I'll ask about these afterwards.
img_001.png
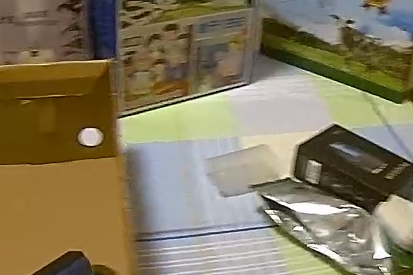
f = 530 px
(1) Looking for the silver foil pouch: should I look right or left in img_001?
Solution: Right
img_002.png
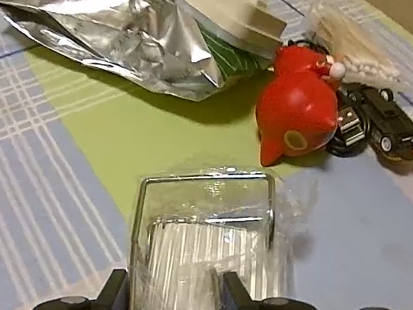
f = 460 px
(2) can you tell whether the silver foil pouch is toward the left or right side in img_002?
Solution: Left
